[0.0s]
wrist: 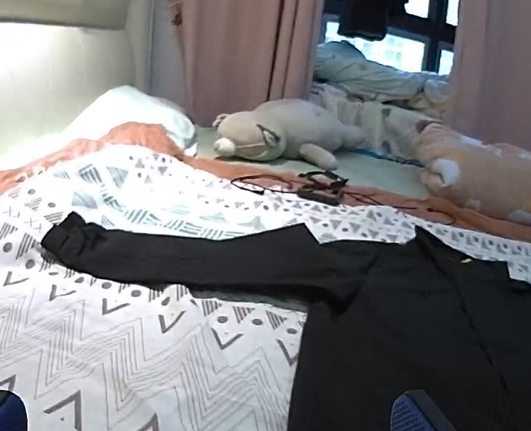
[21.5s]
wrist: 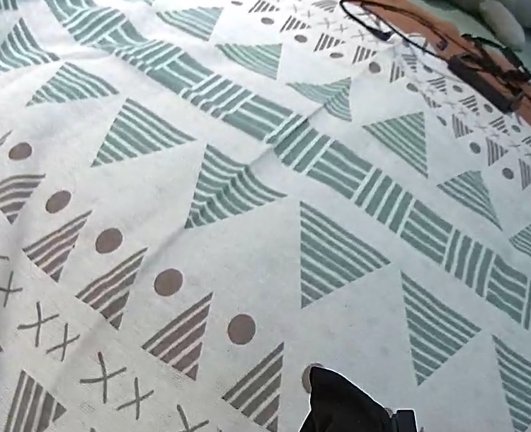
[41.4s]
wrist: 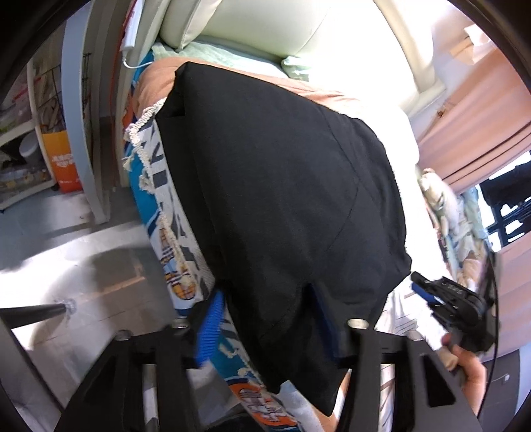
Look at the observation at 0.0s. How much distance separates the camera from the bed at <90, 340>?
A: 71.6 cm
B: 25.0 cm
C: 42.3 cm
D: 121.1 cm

C

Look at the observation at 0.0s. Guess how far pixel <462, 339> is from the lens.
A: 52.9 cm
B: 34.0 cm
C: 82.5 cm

A

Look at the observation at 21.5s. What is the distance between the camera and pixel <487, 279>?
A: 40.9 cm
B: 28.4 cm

B

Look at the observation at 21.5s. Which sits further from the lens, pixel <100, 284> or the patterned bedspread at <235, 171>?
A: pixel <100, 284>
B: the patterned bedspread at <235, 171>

B

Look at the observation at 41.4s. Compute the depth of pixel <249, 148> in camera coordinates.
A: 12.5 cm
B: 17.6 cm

A

